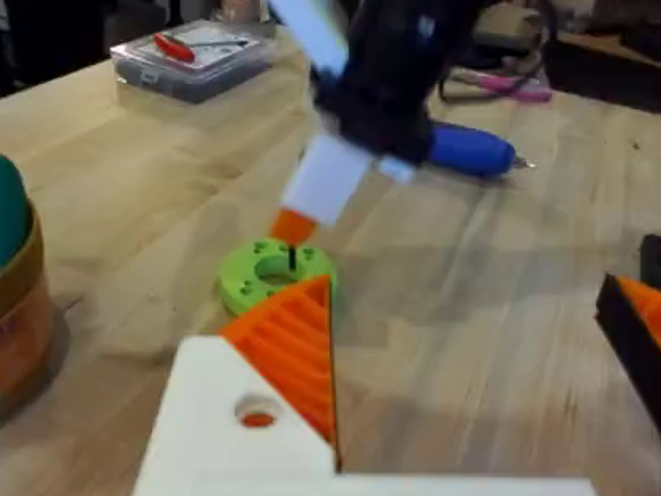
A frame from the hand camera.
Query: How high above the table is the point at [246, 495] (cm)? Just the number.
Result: 22
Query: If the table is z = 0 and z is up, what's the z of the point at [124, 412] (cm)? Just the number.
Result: 0
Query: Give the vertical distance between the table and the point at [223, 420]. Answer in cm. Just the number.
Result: 22
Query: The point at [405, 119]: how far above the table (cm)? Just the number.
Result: 18
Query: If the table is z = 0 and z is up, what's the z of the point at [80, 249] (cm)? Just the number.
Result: 0
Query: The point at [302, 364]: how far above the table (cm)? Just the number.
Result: 21
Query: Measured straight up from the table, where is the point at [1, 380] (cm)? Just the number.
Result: 4
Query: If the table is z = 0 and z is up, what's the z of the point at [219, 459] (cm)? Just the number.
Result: 22
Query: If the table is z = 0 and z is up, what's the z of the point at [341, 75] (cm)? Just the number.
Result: 19
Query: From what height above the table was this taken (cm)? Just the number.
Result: 28
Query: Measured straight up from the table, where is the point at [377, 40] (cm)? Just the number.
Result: 21
